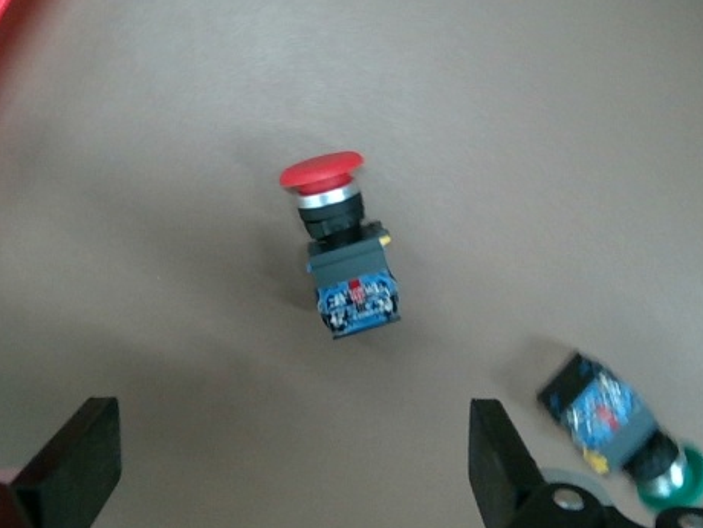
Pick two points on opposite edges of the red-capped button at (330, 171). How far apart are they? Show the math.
True span: about 3.5 cm
Opposite edges: (282, 184), (360, 164)
Span in the image = sqrt((360 - 282)^2 + (184 - 164)^2) = 81 px
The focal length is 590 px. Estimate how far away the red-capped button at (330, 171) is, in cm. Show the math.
Depth = focal length * true span / span in the image = 590 * 3.5 / 81 = 25.5 cm
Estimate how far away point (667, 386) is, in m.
0.308
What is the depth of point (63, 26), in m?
0.267
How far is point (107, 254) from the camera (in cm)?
27.9
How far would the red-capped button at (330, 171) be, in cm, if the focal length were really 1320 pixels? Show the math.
Depth = focal length * true span / span in the image = 1320 * 3.5 / 81 = 57.0 cm
